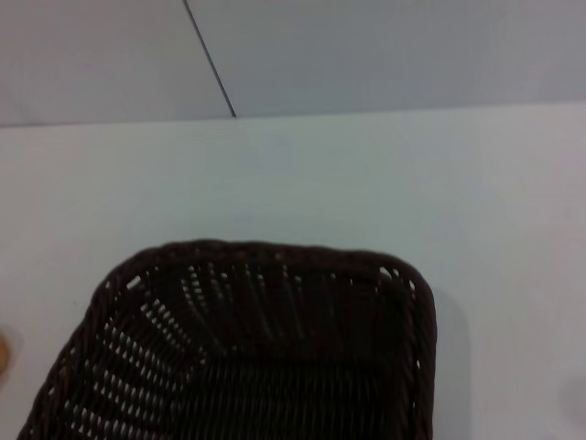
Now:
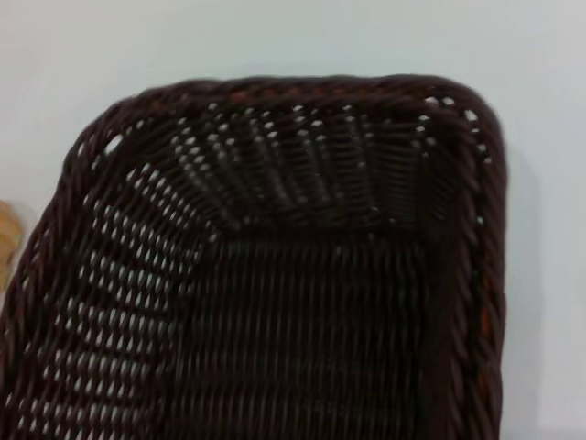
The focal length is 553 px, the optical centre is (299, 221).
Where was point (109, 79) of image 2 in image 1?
[98, 218]
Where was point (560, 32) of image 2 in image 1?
[468, 205]
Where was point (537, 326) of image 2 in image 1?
out of view
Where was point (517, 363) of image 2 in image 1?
out of view
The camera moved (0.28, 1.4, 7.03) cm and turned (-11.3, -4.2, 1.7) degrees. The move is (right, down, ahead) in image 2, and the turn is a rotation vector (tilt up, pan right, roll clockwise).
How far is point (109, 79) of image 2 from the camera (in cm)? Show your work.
Match in image 1: (98, 218)
Lens distortion: small
With the camera's turn undone = (98, 218) rotated by (11.3, 4.2, -1.7) degrees = (138, 114)
Shift in y = 114 - 79 = 35 px
Pixels from centre = 114 - 221 = -107 px
Depth = (focal length * move down - pixels from centre * move ahead) / shift = (553 * 1.4 - (-107) * 7.03) / 35 = (774.2 - (-752.21)) / 35 = 1526.41 / 35 = 43.6 cm
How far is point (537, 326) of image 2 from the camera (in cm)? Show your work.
Match in image 1: out of view, so can't triangulate
Estimated depth ≈ 26.4 cm
